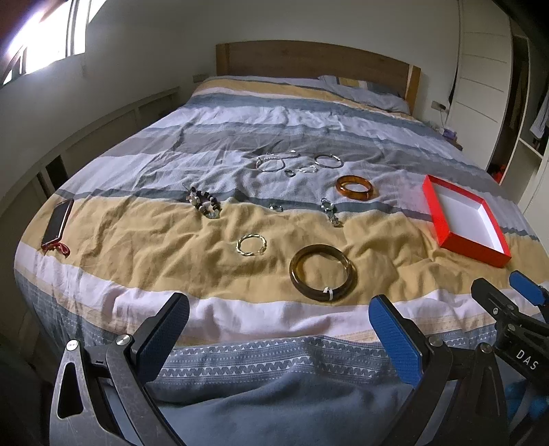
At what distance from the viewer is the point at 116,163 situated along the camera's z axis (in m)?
0.450

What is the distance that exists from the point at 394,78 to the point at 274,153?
5.892 feet

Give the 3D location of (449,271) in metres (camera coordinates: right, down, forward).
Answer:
(0.259, 0.057, 0.241)

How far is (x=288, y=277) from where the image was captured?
239mm

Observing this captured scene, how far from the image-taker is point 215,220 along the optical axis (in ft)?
1.006

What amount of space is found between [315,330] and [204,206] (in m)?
0.249

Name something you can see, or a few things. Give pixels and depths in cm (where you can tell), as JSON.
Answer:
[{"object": "bed", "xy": [240, 319], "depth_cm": 20.5}, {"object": "dark bangle", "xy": [323, 271]}]

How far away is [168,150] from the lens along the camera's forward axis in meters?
0.481

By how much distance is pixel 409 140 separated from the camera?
70.6 centimetres

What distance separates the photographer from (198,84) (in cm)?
159.3

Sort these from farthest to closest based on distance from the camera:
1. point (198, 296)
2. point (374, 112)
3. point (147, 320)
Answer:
point (374, 112) > point (198, 296) > point (147, 320)

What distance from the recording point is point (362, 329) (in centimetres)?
18.4

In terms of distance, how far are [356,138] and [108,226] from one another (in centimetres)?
72.4

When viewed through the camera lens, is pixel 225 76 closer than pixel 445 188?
No

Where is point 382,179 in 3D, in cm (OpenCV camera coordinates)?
(23.3, -12.4, 42.8)

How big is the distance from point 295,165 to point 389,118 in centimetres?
104.4

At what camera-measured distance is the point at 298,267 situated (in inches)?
9.72

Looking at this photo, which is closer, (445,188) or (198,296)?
(198,296)
